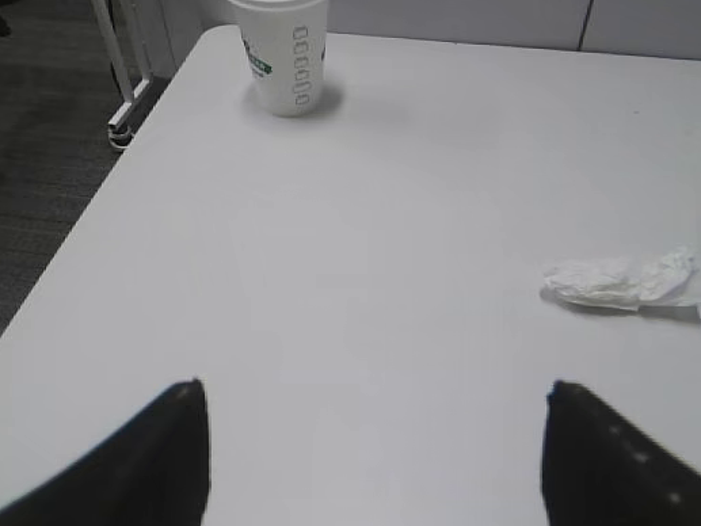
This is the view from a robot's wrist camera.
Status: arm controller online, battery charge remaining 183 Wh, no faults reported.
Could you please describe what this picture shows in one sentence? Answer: A gripper's two dark fingers are held over a white table with a white paper cup near the far edge and a crumpled piece of white paper or tissue on the right.
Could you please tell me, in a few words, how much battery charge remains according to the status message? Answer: 183 Wh
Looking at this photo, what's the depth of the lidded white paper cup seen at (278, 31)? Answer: Estimated at 524 millimeters.
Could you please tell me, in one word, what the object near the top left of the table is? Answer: Cup
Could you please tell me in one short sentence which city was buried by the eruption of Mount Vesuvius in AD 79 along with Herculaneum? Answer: The city was Pompeii.
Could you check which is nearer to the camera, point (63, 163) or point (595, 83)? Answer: Point (595, 83) is the nearer one.
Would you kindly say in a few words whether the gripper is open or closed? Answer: It is open
